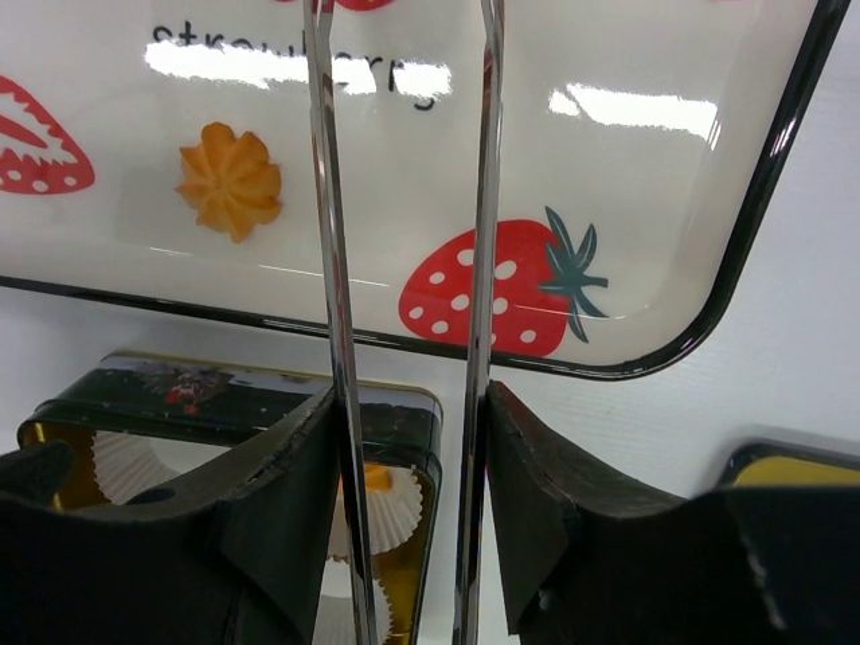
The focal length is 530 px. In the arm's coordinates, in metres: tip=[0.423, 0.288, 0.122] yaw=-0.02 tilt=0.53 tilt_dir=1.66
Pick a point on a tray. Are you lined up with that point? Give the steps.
Tray: at (652, 113)
Going straight down, the gripper lands at: (433, 305)
Error right in the picture ~ 0.082 m
Error up in the picture ~ 0.076 m
Picture right, in the arm's axes = (cos(yaw), sin(yaw)) = (cos(-0.02), sin(-0.02)) = (1.000, -0.020)
Picture up, in the arm's axes = (-sin(yaw), cos(yaw)) = (0.020, 1.000)
Move = error right * picture right + error up * picture up = 0.082 * (1.000, -0.020) + 0.076 * (0.020, 1.000) = (0.084, 0.074) m
Goal = tip + move = (0.423, 0.288) + (0.084, 0.074) = (0.507, 0.362) m
Distance to move = sqrt(0.084**2 + 0.074**2) = 0.112 m
Lined up (within 0.02 m)? 0.112 >= 0.02, so no
